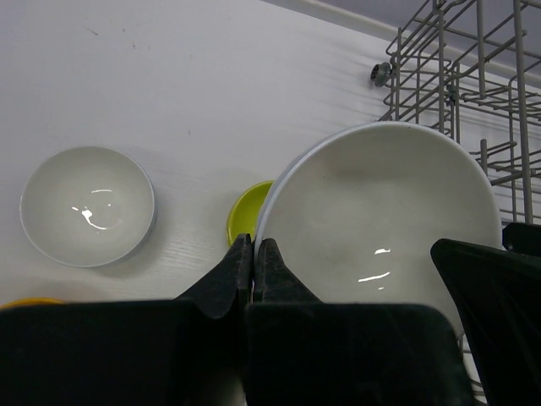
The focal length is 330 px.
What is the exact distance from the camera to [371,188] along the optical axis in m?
0.184

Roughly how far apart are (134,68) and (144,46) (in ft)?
0.117

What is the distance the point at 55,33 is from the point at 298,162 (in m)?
0.461

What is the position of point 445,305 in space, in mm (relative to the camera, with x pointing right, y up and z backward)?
(88, -50, -168)

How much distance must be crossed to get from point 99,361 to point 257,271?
74 mm

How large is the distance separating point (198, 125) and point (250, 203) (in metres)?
0.138

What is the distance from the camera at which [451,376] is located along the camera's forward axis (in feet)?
0.097

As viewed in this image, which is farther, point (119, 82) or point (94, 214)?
point (119, 82)

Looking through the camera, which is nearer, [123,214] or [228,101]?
[123,214]

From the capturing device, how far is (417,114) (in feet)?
1.601

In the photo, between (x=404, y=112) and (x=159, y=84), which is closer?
(x=159, y=84)

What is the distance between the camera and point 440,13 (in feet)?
1.174

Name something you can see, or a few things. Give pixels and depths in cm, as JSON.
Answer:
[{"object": "lifted white bowl", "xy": [380, 220], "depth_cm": 19.2}]

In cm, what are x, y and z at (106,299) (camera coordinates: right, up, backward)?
(-18.9, -10.3, -37.3)

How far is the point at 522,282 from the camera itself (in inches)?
4.70

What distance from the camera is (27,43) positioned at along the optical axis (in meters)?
0.413

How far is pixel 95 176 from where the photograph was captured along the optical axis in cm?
35.1

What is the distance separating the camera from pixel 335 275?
193 mm
